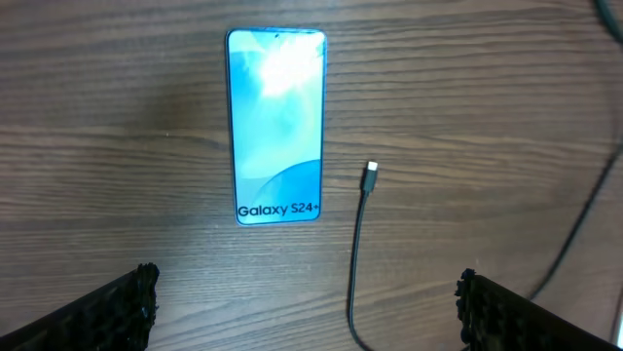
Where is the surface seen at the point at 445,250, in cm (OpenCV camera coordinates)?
(14.4, 8.0, 34.2)

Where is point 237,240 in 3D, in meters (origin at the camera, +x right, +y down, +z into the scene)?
(-0.068, 0.058, 0.286)

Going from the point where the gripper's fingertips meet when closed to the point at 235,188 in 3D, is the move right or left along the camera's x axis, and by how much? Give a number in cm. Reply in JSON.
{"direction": "left", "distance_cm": 6.3}

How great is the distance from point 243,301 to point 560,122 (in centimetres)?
37.0

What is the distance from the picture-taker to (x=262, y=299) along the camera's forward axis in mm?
312

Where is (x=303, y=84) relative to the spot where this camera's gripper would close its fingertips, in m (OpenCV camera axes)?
(-0.006, -0.106, 0.155)

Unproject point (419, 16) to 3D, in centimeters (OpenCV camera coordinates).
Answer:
(8.9, -13.3, 26.2)

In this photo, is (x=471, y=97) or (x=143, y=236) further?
(x=471, y=97)

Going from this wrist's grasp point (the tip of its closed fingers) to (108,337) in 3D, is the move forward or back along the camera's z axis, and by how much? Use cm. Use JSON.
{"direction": "back", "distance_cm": 1.8}

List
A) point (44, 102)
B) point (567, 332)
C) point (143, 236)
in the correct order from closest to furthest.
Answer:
point (567, 332), point (44, 102), point (143, 236)

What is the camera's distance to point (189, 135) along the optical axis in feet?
0.82

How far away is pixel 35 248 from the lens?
0.821ft

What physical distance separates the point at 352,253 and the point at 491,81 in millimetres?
210

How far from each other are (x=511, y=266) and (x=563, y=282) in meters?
0.09

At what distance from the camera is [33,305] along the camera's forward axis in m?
0.26

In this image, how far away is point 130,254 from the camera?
0.27 metres

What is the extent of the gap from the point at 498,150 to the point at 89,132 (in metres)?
0.37

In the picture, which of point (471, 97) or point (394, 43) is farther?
point (471, 97)

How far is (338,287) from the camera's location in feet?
1.07

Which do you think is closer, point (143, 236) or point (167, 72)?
point (167, 72)

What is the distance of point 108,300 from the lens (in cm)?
7.5

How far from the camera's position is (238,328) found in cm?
31.6

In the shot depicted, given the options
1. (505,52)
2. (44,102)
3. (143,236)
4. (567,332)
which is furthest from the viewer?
(505,52)

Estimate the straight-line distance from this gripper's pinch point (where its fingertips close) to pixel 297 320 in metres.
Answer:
0.26

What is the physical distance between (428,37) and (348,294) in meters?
0.26

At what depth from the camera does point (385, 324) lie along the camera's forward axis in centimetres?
35.6

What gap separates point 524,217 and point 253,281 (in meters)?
0.30
